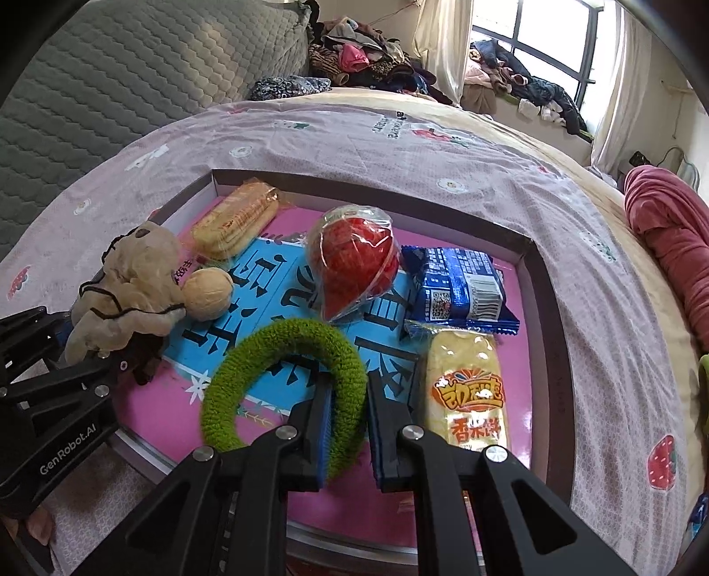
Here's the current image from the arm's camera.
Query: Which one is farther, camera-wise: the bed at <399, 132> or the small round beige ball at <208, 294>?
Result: The bed
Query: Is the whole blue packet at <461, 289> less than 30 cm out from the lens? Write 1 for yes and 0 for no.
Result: 1
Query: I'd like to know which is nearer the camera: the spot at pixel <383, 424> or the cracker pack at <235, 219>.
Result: The spot at pixel <383, 424>
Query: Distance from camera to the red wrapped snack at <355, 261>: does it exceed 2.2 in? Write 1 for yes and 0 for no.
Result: 1
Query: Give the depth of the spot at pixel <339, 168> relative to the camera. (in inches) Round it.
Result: 11 in
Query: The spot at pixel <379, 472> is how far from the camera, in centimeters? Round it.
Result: 6 cm
